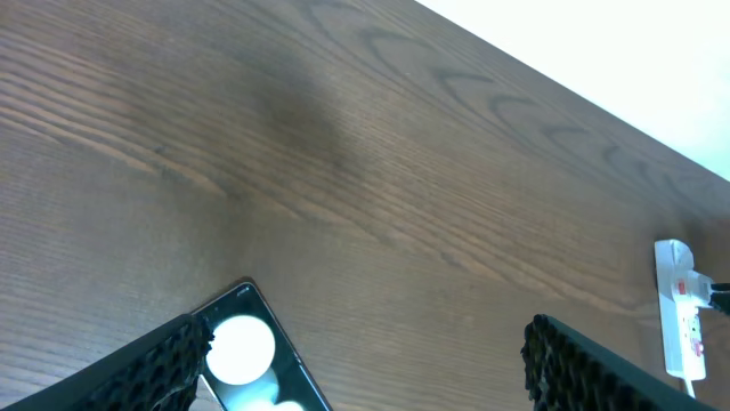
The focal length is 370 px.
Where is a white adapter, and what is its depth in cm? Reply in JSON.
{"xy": [686, 290], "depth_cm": 53.5}
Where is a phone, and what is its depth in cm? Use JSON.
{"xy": [285, 389], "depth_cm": 32.4}
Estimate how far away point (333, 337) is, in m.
0.356
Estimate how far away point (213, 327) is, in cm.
31.2
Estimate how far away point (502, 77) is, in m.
0.555
